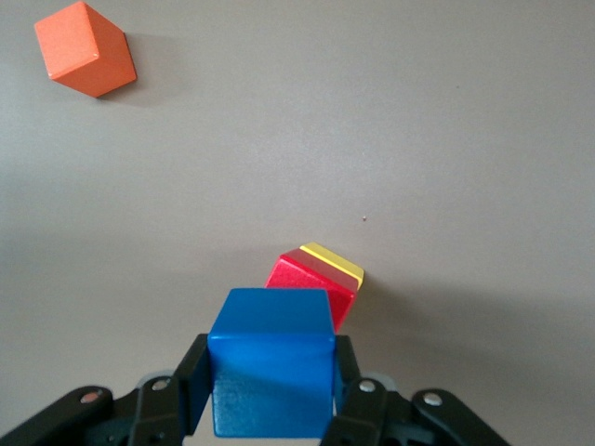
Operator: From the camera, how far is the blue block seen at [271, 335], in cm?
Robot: 13.3
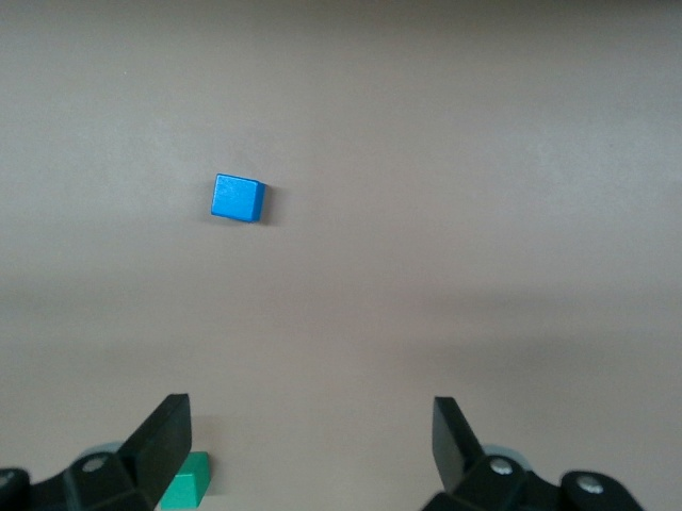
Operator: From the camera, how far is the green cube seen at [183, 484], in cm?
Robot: 52.1
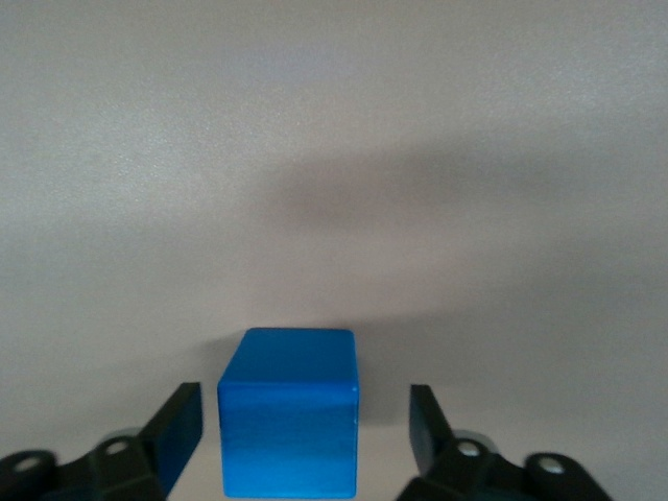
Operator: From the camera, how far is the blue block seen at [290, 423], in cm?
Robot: 14.1
